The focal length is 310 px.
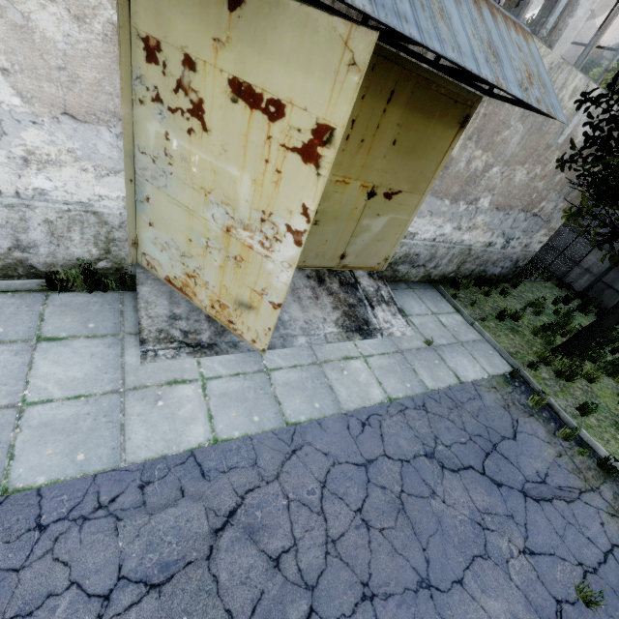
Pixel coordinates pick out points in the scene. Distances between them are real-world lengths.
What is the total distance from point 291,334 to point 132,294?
2844mm

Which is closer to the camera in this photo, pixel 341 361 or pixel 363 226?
pixel 341 361

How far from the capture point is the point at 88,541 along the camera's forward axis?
291cm

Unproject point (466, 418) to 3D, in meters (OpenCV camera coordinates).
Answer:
(2.88, 2.00, 5.68)

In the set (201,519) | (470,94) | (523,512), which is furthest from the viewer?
(470,94)

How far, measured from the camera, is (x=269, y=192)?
3.43m

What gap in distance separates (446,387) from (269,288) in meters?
4.26

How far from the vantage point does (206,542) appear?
3.18 m

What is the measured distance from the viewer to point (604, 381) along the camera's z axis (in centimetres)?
834

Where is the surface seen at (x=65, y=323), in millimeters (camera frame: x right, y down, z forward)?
(-3554, 204, 4504)

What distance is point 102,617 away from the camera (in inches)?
102

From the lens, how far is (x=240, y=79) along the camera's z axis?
3.04 meters

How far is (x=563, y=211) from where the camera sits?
22.8ft

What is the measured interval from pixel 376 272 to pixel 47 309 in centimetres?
662

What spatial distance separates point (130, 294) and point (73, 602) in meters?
3.98

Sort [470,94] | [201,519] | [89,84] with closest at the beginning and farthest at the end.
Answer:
[201,519] < [89,84] < [470,94]

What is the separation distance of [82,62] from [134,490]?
4.77 metres

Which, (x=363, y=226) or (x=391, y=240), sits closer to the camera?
(x=363, y=226)

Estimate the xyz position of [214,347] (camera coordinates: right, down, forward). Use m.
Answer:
(-1.54, 0.62, 5.00)

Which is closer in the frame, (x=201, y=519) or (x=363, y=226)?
(x=201, y=519)

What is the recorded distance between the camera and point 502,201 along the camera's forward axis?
805 centimetres

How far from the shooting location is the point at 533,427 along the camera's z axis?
595 cm

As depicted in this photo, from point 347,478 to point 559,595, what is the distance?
2971 mm
